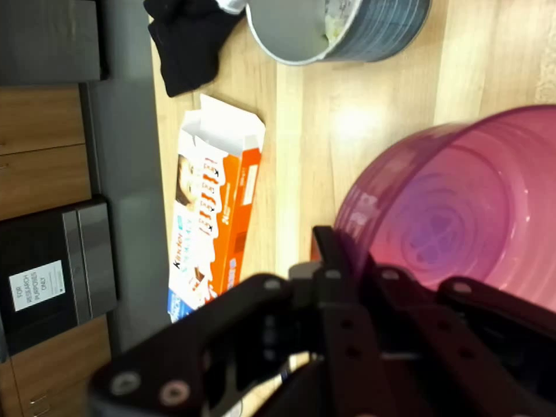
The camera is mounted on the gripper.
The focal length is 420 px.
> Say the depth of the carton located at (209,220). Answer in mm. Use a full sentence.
From the viewpoint of this photo, the carton located at (209,220) is 432 mm away.
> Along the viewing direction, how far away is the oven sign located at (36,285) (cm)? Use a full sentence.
The depth of the oven sign located at (36,285) is 265.5 cm.
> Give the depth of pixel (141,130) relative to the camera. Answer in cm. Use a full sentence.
The depth of pixel (141,130) is 250.8 cm.
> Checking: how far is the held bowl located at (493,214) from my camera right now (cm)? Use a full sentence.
From the viewpoint of this photo, the held bowl located at (493,214) is 19.6 cm away.
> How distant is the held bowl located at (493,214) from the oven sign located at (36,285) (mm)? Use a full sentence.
distance from the oven sign located at (36,285) to the held bowl located at (493,214) is roughly 2996 mm
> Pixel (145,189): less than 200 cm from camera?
No
